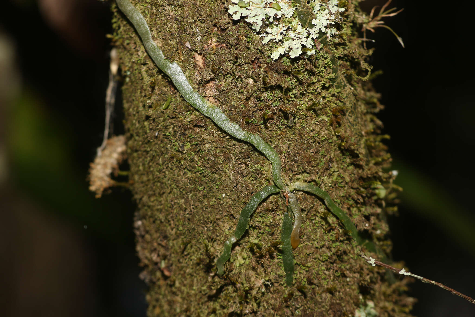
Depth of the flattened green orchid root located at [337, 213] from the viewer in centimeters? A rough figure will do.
8 centimeters

